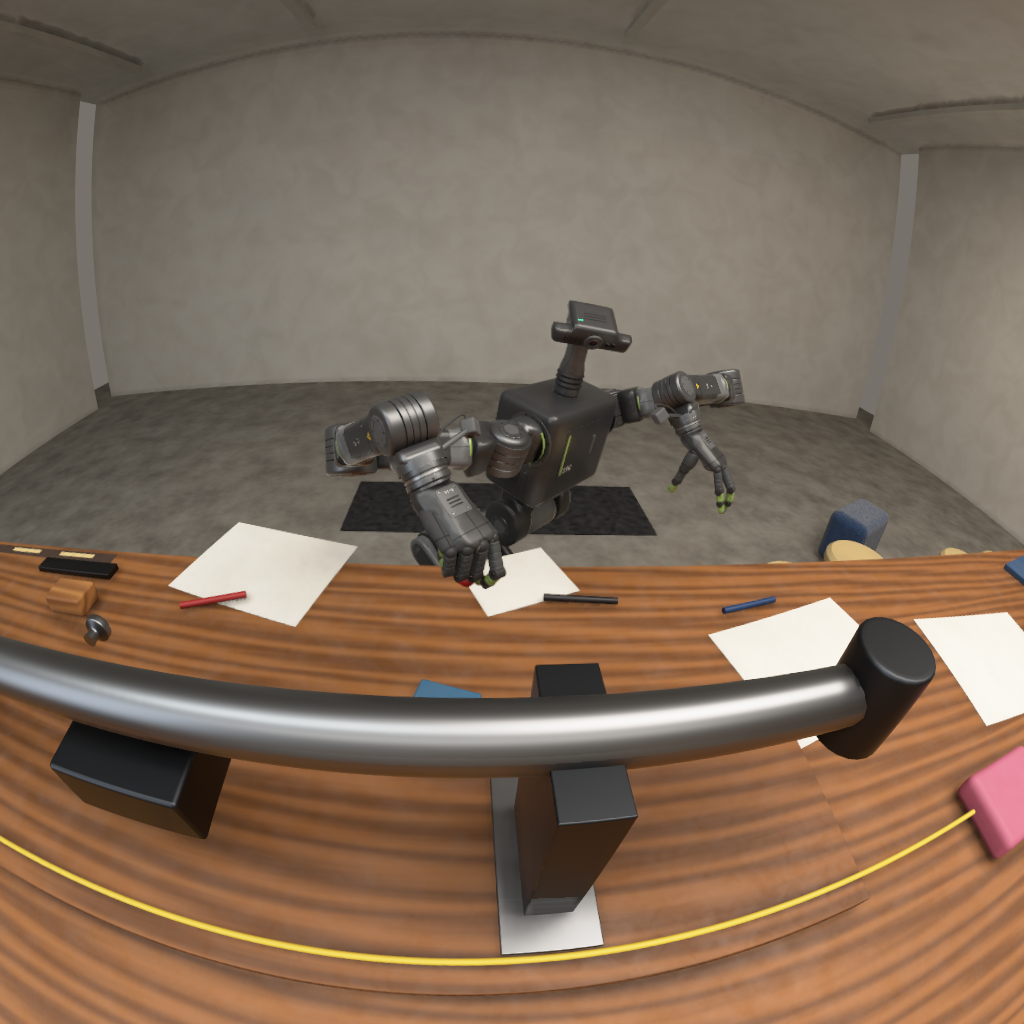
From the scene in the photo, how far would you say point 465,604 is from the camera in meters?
1.004

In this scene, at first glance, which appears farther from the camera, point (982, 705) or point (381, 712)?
point (982, 705)

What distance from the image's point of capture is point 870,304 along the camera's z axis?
5.011 metres

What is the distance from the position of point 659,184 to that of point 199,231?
5.123 metres

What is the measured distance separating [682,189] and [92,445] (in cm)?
664.1

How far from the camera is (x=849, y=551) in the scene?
1883 millimetres

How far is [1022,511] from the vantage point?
298.4 centimetres

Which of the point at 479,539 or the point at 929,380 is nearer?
the point at 479,539

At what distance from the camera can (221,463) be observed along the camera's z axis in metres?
3.277

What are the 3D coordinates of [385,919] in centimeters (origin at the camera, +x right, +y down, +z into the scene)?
(-14.8, 47.7, 42.4)

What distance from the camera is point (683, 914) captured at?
17.21 inches

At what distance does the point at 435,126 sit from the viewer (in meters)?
3.903

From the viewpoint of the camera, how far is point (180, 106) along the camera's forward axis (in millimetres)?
3285

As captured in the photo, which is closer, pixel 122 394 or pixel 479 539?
pixel 479 539

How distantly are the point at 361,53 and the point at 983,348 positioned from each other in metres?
7.255

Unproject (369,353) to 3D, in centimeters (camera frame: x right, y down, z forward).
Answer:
(-157.7, -175.4, 510.6)

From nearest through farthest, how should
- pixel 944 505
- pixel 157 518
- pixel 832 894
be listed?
pixel 832 894
pixel 157 518
pixel 944 505

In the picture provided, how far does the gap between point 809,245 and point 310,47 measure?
6.165 metres

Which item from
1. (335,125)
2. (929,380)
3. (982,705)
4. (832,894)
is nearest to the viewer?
(832,894)

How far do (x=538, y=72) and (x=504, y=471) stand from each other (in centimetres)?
516.4

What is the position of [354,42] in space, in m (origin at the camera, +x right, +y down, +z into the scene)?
(-1.640, -4.889, 3.271)

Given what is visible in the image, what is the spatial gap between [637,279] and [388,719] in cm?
549.2

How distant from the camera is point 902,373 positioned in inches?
183.77
